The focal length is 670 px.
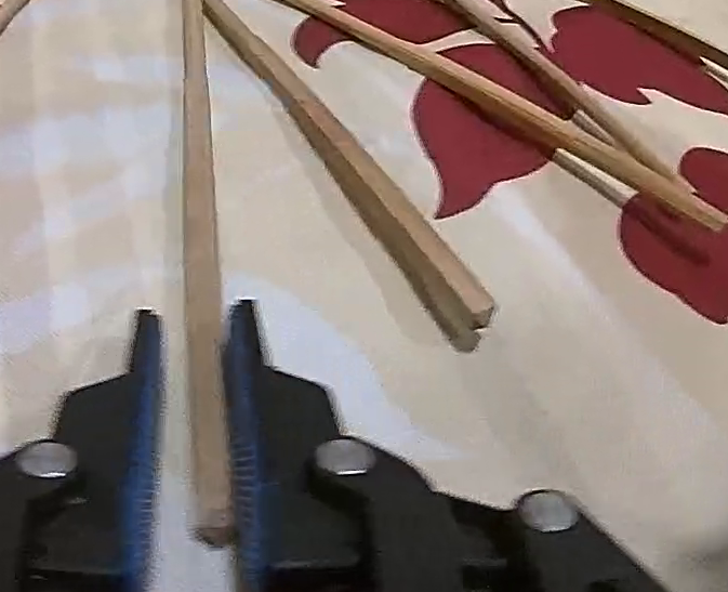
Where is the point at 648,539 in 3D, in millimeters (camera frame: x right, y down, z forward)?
(57, 48, 114)

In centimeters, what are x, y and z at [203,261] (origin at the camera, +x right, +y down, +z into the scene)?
(-3.5, -0.7, 14.2)

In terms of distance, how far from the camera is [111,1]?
222 millimetres

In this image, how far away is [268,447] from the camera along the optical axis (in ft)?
0.295

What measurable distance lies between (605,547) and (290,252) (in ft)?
0.326

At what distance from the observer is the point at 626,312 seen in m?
0.150

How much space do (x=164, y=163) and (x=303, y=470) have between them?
10.7 cm

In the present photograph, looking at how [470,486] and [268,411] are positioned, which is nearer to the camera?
[268,411]

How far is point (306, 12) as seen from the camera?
0.222 m

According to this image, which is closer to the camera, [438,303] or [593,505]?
[593,505]

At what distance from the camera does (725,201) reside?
0.591ft

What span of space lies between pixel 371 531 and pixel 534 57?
180 millimetres

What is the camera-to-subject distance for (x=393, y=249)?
154 mm

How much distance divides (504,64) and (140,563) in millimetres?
193

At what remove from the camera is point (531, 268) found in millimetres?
156

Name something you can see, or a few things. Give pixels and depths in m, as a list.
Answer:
- chopsticks [203, 219]: 0.149 m

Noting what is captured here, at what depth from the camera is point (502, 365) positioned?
0.137 m

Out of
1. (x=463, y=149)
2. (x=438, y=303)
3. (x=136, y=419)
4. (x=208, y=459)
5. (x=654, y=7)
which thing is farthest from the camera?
(x=654, y=7)
